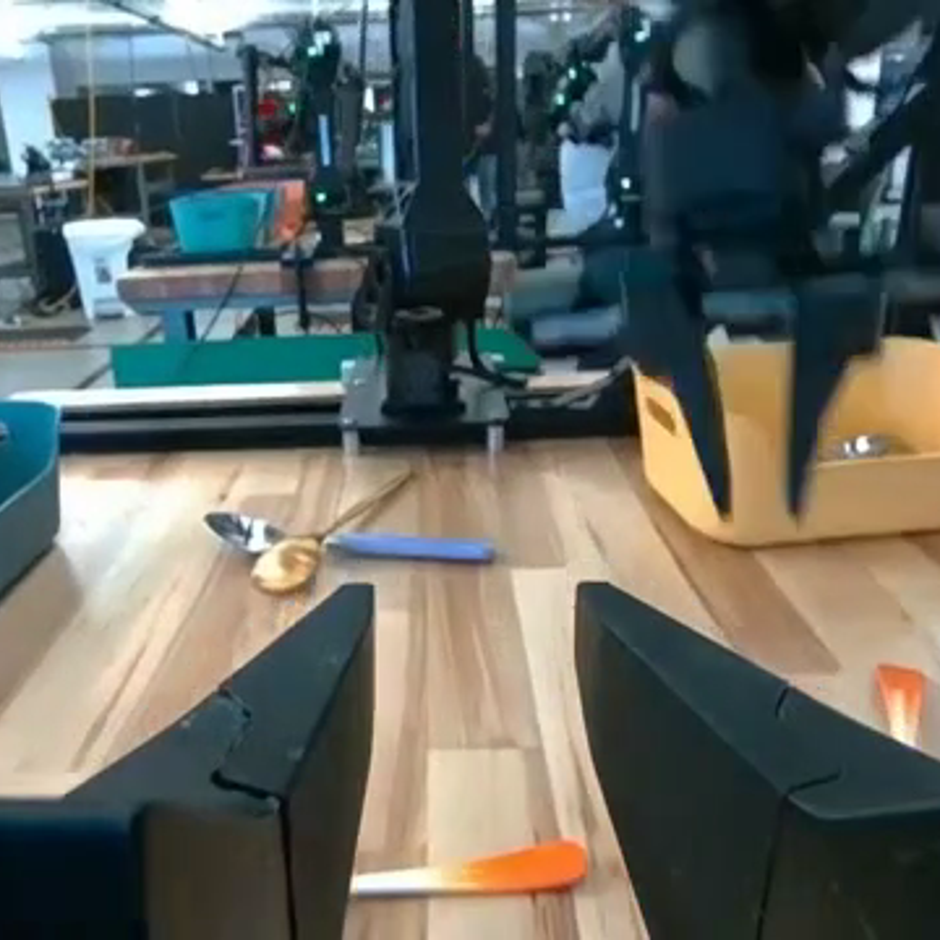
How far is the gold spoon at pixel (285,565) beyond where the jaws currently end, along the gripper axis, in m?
0.320 meters.
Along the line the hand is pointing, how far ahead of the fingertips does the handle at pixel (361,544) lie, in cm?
34.0 centimeters.
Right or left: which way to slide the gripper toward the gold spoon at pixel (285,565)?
Left.
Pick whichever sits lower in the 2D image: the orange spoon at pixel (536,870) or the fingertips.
The orange spoon at pixel (536,870).
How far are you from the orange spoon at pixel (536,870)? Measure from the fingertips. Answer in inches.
7.5 inches.
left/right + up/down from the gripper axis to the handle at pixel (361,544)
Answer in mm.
Left: 36 millimeters and down: 143 millimeters.
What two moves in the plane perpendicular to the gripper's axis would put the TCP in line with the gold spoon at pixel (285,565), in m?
Left: 0.076 meters and down: 0.147 meters.
